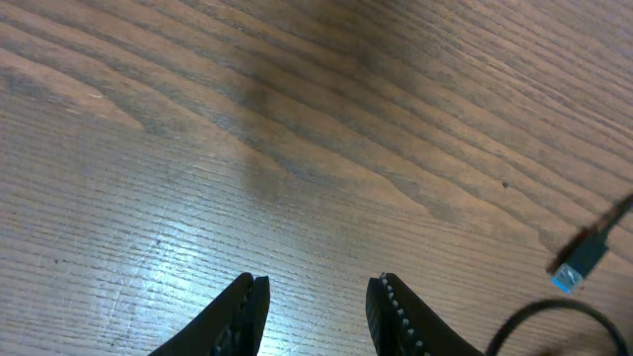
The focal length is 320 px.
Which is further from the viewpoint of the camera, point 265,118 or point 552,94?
point 552,94

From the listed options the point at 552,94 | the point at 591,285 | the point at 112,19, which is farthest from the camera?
the point at 591,285

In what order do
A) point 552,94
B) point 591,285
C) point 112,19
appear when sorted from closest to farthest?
point 112,19, point 552,94, point 591,285

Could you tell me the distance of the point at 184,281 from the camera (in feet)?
0.550

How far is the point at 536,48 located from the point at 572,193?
3.72 inches

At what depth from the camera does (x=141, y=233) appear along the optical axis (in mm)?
161

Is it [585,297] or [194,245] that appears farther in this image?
[585,297]

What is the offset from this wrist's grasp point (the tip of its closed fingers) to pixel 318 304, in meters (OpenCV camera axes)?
(0.001, 0.038, 0.088)

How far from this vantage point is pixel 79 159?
0.152 m

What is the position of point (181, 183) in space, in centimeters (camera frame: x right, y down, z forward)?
(-6.9, 0.2, 16.2)

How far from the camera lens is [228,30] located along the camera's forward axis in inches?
6.19

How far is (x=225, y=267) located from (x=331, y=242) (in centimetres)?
5.9

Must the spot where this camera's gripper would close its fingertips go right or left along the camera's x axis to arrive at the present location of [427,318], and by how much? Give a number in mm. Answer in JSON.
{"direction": "right", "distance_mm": 23}

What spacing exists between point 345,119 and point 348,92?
0.014 metres

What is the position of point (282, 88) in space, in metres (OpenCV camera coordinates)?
(-0.019, -0.046, 0.165)

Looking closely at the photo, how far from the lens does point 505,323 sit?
208 mm

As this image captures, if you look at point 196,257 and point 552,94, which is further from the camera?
point 552,94

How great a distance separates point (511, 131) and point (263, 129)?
147 millimetres

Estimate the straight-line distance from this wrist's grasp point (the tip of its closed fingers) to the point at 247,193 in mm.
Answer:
86

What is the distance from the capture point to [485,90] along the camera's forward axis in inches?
7.31

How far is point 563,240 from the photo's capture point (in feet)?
0.683

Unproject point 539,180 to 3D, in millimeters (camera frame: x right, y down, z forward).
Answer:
(138, 1, 199)

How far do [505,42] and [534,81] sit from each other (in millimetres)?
30

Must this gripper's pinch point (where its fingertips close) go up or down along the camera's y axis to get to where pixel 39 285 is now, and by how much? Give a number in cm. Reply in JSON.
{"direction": "down", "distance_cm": 1.8}

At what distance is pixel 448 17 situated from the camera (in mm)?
177

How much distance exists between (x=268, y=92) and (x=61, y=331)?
0.159 metres

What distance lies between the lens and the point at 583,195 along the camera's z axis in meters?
0.207
